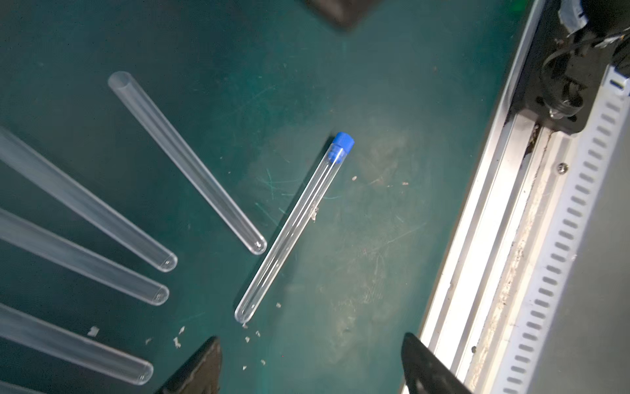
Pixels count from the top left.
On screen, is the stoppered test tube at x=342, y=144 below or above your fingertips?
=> above
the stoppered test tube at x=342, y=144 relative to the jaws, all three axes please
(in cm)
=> right by 2 cm, up by 5 cm, forward by 12 cm
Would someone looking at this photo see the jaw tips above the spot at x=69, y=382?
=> yes
